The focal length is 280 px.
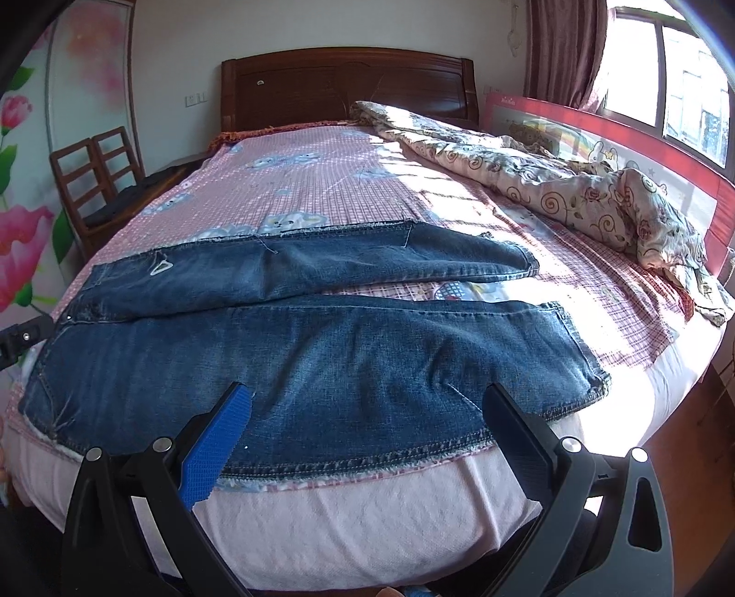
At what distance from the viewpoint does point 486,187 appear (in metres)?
0.688

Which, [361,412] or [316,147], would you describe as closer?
[361,412]

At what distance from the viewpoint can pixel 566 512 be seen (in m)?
0.039

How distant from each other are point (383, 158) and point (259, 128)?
1.171 metres

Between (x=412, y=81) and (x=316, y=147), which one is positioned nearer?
(x=316, y=147)

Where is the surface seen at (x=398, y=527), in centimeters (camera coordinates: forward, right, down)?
(15.9, 2.2, 15.9)

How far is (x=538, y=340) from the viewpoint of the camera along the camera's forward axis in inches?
10.84

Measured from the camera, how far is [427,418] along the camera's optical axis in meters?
0.212

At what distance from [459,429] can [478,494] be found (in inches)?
2.28

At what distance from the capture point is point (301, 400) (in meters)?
0.224

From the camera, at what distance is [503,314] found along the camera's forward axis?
30.3 centimetres

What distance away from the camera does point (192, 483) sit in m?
0.058

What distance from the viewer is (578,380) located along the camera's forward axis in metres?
0.233

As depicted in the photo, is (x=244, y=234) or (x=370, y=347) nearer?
(x=370, y=347)

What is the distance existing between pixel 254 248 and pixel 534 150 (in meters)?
1.507

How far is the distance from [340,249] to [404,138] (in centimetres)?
87.1

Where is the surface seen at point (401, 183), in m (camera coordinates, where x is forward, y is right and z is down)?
(0.694, 0.087, -0.328)
